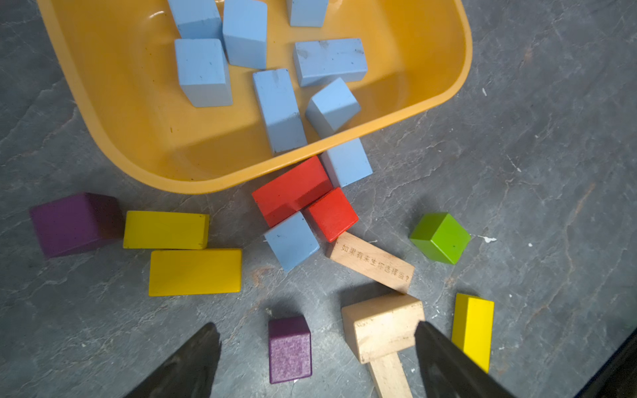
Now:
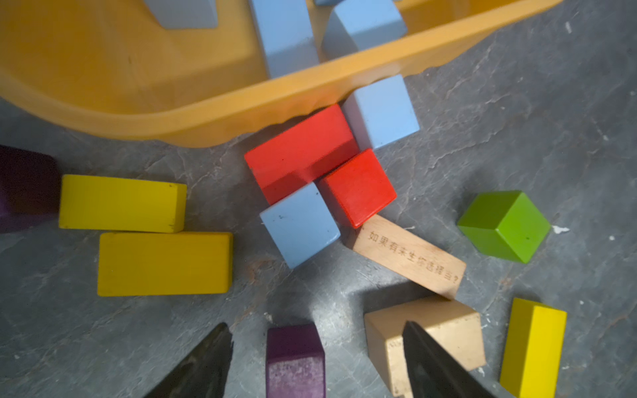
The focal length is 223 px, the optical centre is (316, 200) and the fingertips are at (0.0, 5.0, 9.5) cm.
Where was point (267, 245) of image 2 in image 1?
[267, 257]
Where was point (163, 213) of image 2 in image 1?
[195, 235]
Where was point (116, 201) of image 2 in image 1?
[162, 228]
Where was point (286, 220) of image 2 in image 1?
[281, 238]
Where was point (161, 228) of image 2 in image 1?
[193, 246]
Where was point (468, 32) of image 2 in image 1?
[404, 116]
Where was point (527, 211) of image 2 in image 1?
[452, 226]
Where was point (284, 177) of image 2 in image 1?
[279, 207]
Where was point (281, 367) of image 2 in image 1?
[280, 342]
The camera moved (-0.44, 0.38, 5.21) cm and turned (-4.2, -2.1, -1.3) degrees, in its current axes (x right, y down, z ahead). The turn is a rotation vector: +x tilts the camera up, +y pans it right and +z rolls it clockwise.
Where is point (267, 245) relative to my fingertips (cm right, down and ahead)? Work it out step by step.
Same point in image 1: (267, 257)
Lens distortion: small
With the camera's turn undone = (267, 257) rotated by (4.2, 2.1, 1.3) degrees = (275, 239)
Shift in x = 275 − 267 = 8 px, too small to triangulate
Estimated depth ≈ 13.4 cm
Right of the camera ≈ -3.0 cm
Down from the camera ≈ 2.5 cm
From the fingertips = (right, down, depth) − fingertips = (-3.0, 2.5, 13.4) − (0.0, 5.0, 9.5) = (-3.0, -2.5, 3.9) cm
Between the fingers? no
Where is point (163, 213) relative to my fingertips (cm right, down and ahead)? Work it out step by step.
Same point in image 1: (195, 235)
Lens distortion: small
With the camera's turn undone = (195, 235) rotated by (4.2, 2.1, 1.3) degrees = (206, 215)
Shift in x = 206 − 163 = 43 px
Pixels from centre = 206 − 316 = -110 px
Depth = (focal length × move right − pixels from centre × move ahead) / shift = (223 × (-0.44) − (-110) × 5.21) / 43 = (-98.12 − (-573.1)) / 43 = 474.98 / 43 = 11.0 cm
Right of the camera = (x − centre x) × depth / focal length = (163 − 316) × 11.0 / 223 = -7.5 cm
Down from the camera = (y − centre y) × depth / focal length = (213 − 200) × 11.0 / 223 = 0.6 cm
From the fingertips = (right, down, depth) − fingertips = (-7.5, 0.6, 11.0) − (0.0, 5.0, 9.5) = (-7.5, -4.4, 1.5) cm
Between the fingers? no
